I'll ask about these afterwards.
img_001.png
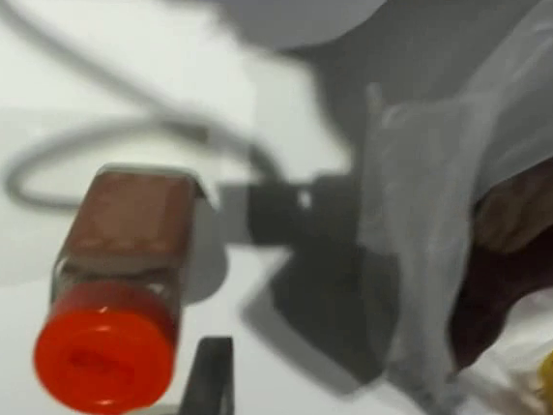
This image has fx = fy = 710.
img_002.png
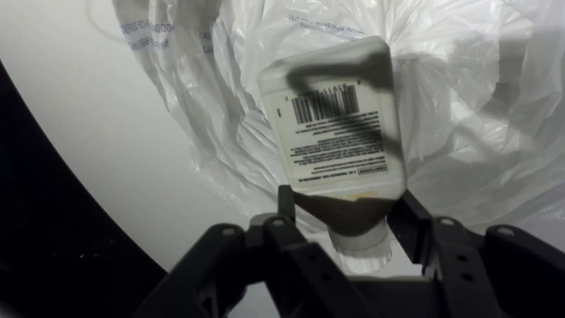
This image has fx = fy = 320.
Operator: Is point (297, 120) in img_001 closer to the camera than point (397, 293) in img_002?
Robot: no
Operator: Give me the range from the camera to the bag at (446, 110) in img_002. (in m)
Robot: 0.245
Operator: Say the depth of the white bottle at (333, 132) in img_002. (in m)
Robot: 0.151
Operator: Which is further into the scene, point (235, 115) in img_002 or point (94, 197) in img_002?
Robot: point (94, 197) in img_002
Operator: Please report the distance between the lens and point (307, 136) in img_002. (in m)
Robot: 0.154
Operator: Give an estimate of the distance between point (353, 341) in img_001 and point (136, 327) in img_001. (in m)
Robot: 0.163
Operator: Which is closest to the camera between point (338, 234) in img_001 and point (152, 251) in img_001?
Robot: point (152, 251) in img_001
